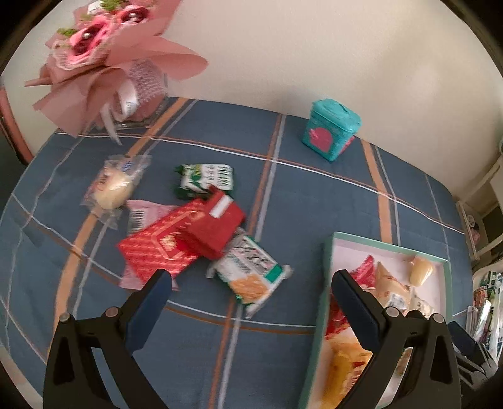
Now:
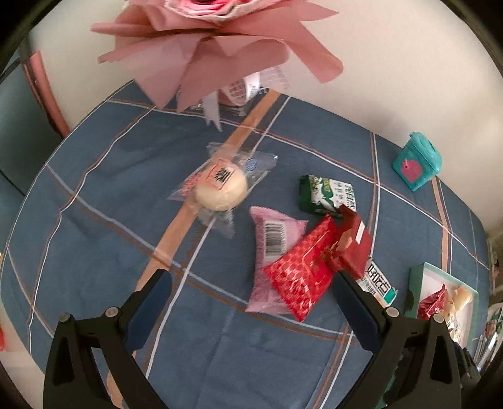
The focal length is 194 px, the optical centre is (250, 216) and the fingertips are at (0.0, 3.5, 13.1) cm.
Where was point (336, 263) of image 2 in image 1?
[189, 240]
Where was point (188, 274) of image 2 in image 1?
[92, 262]
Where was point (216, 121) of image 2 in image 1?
[115, 137]
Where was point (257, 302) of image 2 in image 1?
[125, 278]
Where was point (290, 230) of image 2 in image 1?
[150, 215]
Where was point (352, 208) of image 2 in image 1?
[222, 186]
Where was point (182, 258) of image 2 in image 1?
[88, 250]
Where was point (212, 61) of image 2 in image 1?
[100, 92]
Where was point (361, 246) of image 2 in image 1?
[223, 220]
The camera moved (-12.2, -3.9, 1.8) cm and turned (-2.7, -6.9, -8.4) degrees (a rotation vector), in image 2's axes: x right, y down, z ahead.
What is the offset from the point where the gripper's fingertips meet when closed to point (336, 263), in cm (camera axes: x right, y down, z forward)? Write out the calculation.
Match in image 1: (189, 240)
Lens distortion: too large to triangulate
Depth by eye ≈ 16.5 cm
Right of the camera ≈ 8.0 cm
Down from the camera ≈ 4.4 cm
From the fingertips = (right, down, depth) - fingertips = (8.0, 4.4, 16.5) - (0.0, 3.5, 13.1) = (8.0, 0.9, 3.4) cm
Would the fingertips close on that exact spot? no
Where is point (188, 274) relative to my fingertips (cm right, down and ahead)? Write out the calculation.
Match in image 1: (92, 262)
Lens distortion: too large to triangulate
Depth by eye ≈ 18.6 cm
Right of the camera ≈ -6.4 cm
Down from the camera ≈ 6.0 cm
From the fingertips = (right, down, depth) - fingertips = (-6.4, 6.0, 18.6) - (0.0, 3.5, 13.1) = (-6.4, 2.5, 5.5) cm
Would the fingertips close on that exact spot? no
